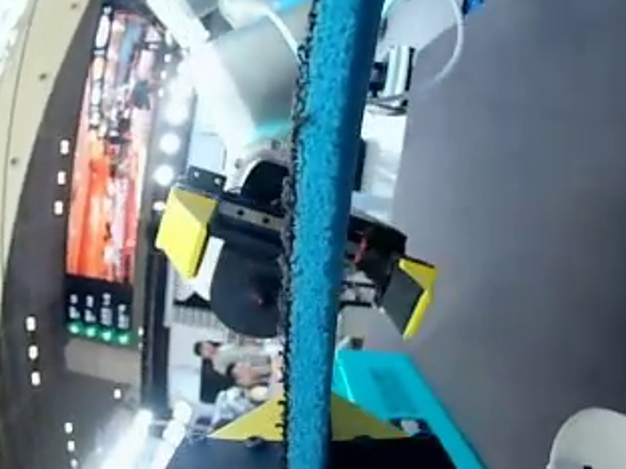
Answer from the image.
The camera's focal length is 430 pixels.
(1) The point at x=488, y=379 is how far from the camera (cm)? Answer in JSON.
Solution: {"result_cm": 47.5}
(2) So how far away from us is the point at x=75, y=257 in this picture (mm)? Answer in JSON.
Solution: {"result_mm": 6216}
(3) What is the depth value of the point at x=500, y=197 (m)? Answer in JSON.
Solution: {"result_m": 0.520}
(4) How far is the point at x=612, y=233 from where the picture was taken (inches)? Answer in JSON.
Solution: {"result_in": 12.1}
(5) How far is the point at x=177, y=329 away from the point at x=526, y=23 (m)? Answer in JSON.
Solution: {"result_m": 6.892}
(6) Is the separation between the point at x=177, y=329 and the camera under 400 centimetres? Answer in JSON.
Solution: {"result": false}
